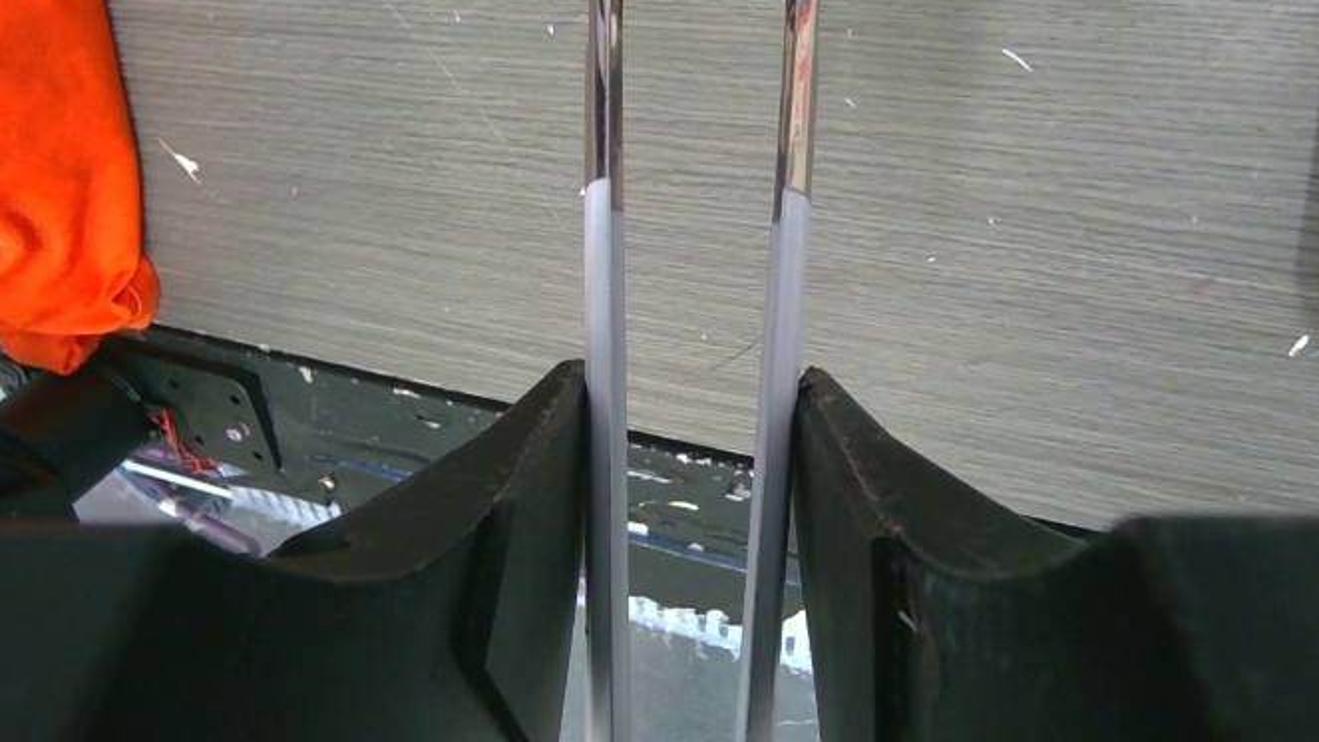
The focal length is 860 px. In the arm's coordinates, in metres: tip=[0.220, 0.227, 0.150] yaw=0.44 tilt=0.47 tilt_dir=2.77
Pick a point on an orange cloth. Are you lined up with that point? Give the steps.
Orange cloth: pixel (4, 150)
Going straight down, the gripper lands at: (845, 109)
Gap right in the image ≈ -0.311 m
Gap up in the image ≈ -0.034 m
Image right, in the arm's axes = (cos(yaw), sin(yaw)) = (cos(0.44), sin(0.44)) = (0.905, 0.426)
Image up, in the arm's axes = (-sin(yaw), cos(yaw)) = (-0.426, 0.905)
Move = gap right × image right + gap up × image up = -0.311 × (0.905, 0.426) + (-0.034) × (-0.426, 0.905) = (-0.267, -0.163) m
Target = tip + move = (0.220, 0.227) + (-0.267, -0.163) = (-0.047, 0.064) m
Length of the move = √((-0.267)² + (-0.163)²) = 0.313 m
Lined up (within 0.02 m)? 0.313 ≥ 0.02, so no
